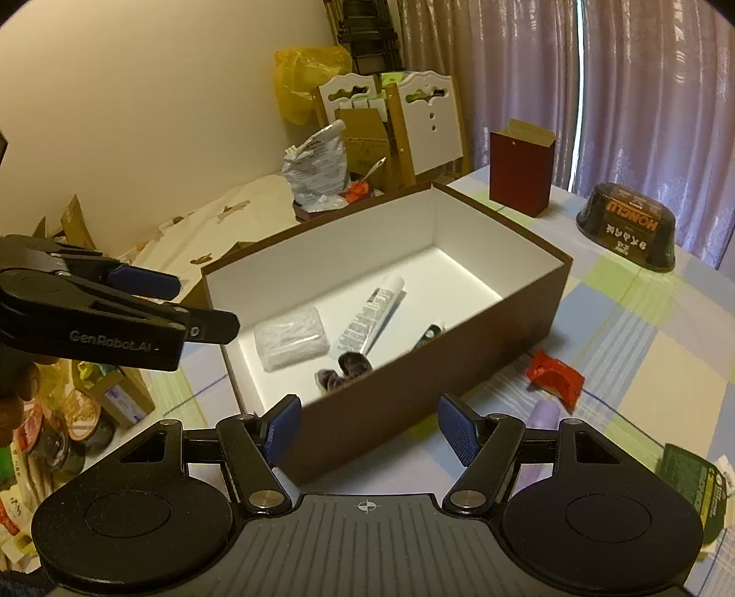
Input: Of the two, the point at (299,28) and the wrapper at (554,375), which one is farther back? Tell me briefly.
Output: The point at (299,28) is farther.
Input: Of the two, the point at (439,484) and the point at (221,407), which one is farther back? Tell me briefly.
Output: The point at (221,407) is farther.
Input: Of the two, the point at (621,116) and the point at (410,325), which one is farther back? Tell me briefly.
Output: The point at (621,116) is farther.
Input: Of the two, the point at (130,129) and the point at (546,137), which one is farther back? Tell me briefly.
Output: The point at (130,129) is farther.
